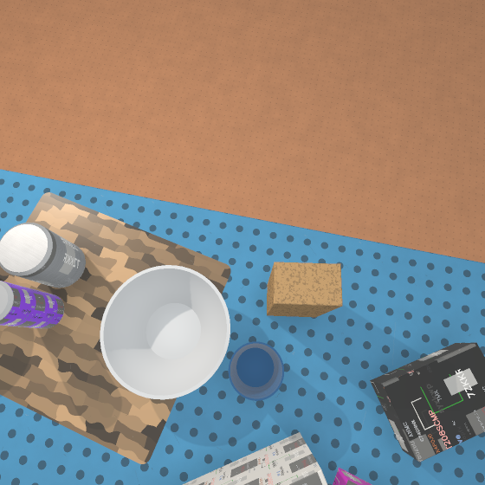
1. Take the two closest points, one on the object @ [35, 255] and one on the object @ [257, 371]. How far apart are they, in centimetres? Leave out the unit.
27.2
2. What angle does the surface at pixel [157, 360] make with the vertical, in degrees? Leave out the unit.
43
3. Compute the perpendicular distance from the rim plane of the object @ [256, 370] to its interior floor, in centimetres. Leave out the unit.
7.4
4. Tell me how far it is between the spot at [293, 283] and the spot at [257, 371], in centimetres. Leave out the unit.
19.3
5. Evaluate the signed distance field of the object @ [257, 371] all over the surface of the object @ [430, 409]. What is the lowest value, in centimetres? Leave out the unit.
13.4
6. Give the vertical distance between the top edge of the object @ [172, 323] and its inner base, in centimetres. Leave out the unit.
5.7
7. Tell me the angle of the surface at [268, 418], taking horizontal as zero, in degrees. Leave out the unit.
0
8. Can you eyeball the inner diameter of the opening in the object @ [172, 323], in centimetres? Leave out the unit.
16.9
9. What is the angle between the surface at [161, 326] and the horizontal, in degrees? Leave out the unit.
0
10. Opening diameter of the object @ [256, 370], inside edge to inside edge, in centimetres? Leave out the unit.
6.7
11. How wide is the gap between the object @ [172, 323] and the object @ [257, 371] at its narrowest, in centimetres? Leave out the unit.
1.0
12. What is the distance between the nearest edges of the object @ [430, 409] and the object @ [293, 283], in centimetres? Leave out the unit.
11.7
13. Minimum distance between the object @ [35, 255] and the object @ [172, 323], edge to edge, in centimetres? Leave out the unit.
8.5
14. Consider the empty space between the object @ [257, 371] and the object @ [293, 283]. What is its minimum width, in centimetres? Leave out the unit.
4.2
